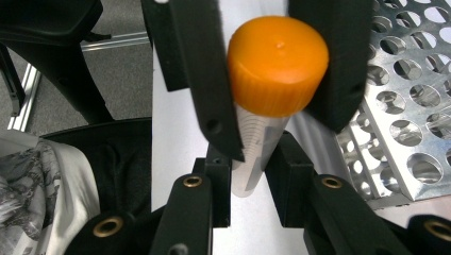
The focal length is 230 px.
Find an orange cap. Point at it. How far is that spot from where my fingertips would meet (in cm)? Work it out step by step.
Where the fingertips would meet: pixel (243, 140), depth ~ 11.2 cm
Orange cap: pixel (278, 57), depth ~ 3.7 cm
Forward = object depth - fingertip depth = 3.7 - 11.2 = -7.5 cm
Right of the fingertips ~ 0.0 cm
Down from the fingertips ~ -1.8 cm
Straight-line distance = sqrt(forward**2 + right**2 + down**2) = sqrt((-7.5)**2 + 0.0**2 + (-1.8)**2) = 7.7 cm
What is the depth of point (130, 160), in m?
0.346
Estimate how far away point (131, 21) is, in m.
1.256
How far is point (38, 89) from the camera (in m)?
1.111
